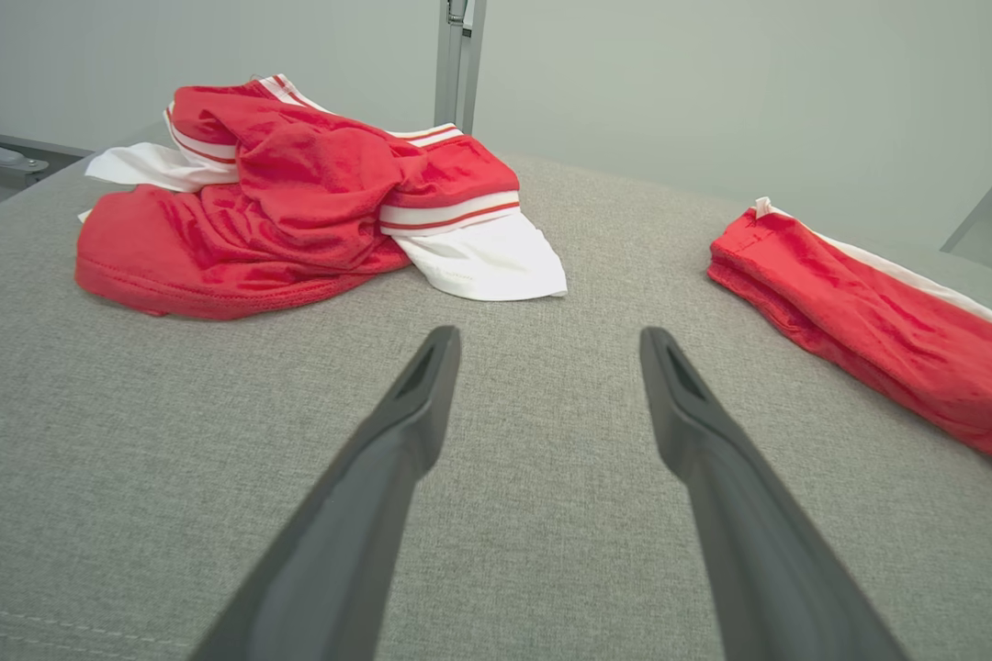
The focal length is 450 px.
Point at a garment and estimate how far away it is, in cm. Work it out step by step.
Location: (259, 218)
Edge pixels: (94, 208), (516, 179)
Apparent span = sqrt((516 - 94)^2 + (208 - 179)^2) = 423 px
Physical span ≈ 23.6 cm
Distance = focal length * physical span / apparent span = 450 * 23.6 / 423 = 25.1 cm
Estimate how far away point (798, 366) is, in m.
0.27
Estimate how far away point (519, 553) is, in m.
0.18
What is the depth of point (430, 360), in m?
0.09
